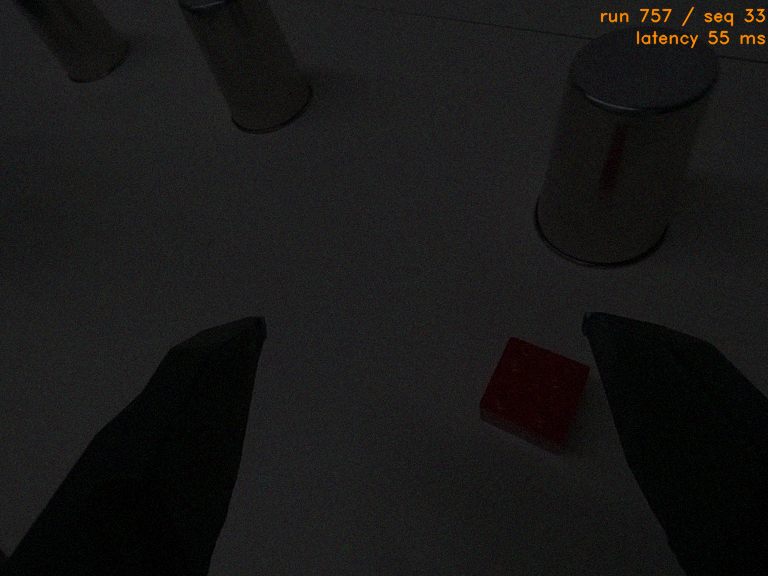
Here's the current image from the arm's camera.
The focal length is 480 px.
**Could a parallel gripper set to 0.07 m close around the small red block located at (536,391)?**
Yes.

